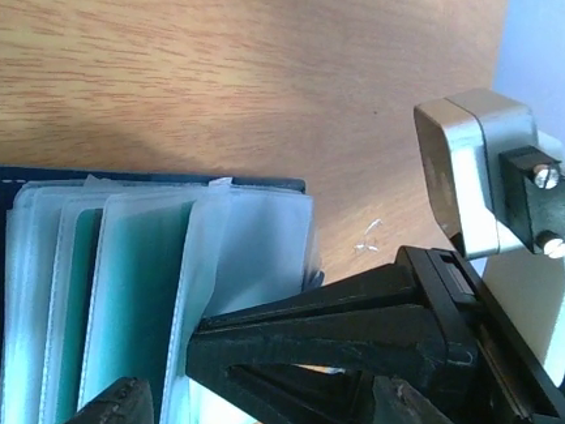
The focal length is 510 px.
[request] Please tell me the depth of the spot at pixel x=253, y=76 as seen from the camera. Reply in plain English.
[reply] Relative to the camera, the spot at pixel x=253, y=76 sits at a depth of 18.5 cm.
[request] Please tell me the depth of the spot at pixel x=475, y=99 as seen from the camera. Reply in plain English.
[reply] Relative to the camera, the spot at pixel x=475, y=99 sits at a depth of 15.2 cm.
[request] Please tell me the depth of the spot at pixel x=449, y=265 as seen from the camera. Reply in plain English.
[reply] Relative to the camera, the spot at pixel x=449, y=265 sits at a depth of 19.2 cm.
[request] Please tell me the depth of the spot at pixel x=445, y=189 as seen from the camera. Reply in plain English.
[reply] Relative to the camera, the spot at pixel x=445, y=189 sits at a depth of 15.0 cm.
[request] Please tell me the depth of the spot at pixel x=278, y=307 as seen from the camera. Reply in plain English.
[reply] Relative to the camera, the spot at pixel x=278, y=307 sits at a depth of 17.1 cm.
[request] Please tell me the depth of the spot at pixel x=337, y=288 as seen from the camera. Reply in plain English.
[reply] Relative to the camera, the spot at pixel x=337, y=288 sits at a depth of 17.6 cm.
